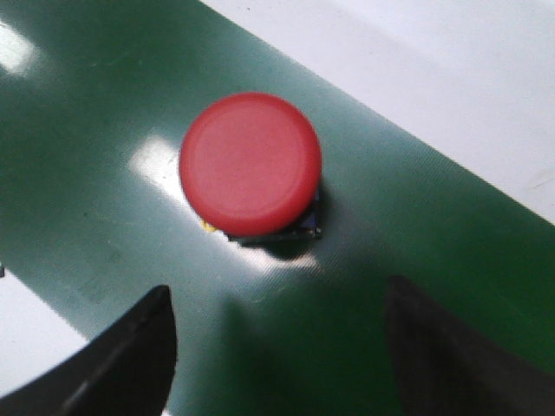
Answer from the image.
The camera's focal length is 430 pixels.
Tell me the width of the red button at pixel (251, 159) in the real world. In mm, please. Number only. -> 37
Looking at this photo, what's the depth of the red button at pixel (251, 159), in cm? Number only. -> 10.9
